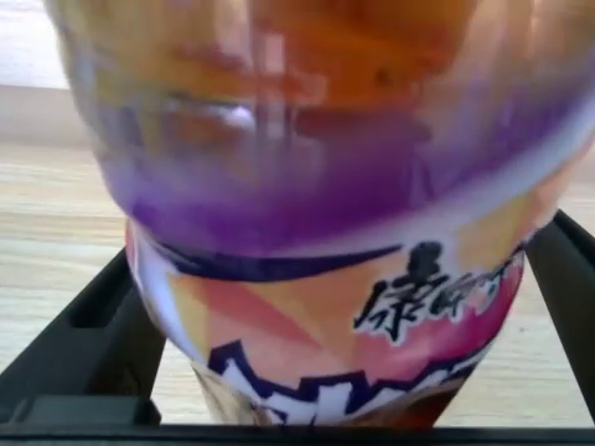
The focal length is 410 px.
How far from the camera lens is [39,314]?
220mm

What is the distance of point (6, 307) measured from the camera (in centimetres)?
22.4

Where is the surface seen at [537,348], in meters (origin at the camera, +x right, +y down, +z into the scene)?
(0.125, 0.066, 0.203)

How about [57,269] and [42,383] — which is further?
[57,269]

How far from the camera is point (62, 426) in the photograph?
0.193ft

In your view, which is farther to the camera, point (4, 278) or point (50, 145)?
point (50, 145)

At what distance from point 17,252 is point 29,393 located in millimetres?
230

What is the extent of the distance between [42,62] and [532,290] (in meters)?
0.522

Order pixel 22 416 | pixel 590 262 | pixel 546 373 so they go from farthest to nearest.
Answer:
pixel 546 373, pixel 590 262, pixel 22 416

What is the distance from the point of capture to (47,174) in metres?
0.330

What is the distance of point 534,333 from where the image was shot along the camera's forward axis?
0.210 meters

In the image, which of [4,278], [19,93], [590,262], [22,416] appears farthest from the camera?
[19,93]

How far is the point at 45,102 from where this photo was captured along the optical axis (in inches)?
17.60

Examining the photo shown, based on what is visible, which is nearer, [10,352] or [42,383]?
[42,383]

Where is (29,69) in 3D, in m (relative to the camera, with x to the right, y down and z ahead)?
(-0.294, -0.169, 0.470)

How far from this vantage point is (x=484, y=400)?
0.181 m

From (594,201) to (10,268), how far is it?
409 millimetres

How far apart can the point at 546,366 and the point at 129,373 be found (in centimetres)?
19.8

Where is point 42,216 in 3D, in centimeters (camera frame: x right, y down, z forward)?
(-17.1, -0.4, 28.8)

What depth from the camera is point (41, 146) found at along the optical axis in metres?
0.366

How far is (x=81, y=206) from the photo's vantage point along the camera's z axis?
0.297 m

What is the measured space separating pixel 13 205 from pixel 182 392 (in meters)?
0.205
